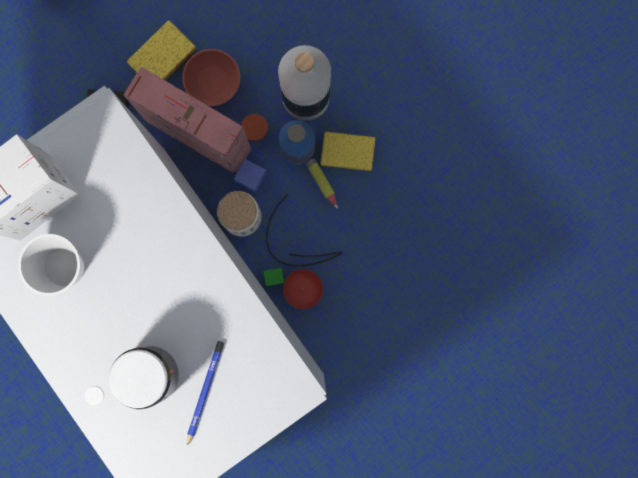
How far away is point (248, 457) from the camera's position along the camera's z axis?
2215 millimetres

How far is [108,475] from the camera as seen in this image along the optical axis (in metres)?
2.212

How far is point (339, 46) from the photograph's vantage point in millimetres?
2265

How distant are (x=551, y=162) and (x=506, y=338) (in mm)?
337

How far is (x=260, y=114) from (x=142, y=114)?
0.232 meters

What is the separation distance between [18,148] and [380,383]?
38.26 inches

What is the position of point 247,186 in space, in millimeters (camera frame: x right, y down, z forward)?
(-129, -96, 2204)

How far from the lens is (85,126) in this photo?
1646 millimetres

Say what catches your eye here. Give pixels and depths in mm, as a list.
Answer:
- cube [250, 175]: 2205 mm

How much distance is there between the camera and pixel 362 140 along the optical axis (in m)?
2.226

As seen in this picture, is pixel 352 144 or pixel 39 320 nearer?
pixel 39 320

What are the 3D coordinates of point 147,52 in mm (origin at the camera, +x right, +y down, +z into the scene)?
(-315, -342, 2234)

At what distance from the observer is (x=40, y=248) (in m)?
1.585

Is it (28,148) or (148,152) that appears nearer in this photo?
(28,148)

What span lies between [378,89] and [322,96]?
0.209m

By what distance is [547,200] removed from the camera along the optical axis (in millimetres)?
2247

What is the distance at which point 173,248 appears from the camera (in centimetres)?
163.6

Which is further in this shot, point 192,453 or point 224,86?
point 224,86
